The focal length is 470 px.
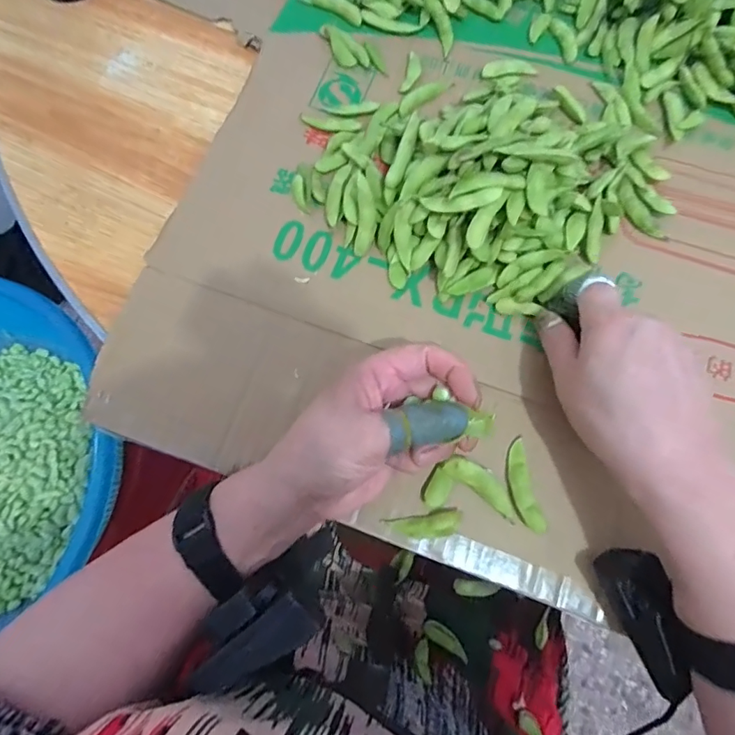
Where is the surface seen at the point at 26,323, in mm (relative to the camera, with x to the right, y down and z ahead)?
(-425, -58, 574)

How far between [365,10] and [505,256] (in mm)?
264

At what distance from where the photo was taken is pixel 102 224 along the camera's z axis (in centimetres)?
36.0

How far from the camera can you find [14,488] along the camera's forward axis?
513mm

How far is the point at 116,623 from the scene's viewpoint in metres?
0.276

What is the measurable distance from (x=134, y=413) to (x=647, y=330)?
0.324m

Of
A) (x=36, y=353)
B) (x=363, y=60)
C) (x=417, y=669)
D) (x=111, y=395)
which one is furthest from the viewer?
(x=36, y=353)

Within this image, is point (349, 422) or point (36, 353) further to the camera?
point (36, 353)

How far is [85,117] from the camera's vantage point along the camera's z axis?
38.3 centimetres

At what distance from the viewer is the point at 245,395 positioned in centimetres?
33.1

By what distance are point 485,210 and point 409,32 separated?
217mm

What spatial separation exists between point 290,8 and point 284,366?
1.080 ft

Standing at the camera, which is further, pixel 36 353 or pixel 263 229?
pixel 36 353

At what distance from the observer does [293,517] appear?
0.277 m

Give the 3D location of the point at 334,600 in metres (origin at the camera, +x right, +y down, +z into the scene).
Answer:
(-0.033, 0.222, 0.490)

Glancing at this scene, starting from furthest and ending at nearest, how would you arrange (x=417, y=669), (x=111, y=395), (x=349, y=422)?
(x=417, y=669) → (x=111, y=395) → (x=349, y=422)

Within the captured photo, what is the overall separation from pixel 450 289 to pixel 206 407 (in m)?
0.191

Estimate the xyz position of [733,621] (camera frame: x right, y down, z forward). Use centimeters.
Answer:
(15.9, 10.8, 22.4)

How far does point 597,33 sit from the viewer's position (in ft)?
1.256

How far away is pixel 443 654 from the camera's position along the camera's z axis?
0.476 m

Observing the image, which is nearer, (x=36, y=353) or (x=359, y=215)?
(x=359, y=215)

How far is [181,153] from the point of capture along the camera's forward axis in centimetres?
37.8

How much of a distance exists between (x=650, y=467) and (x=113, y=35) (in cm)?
54.3
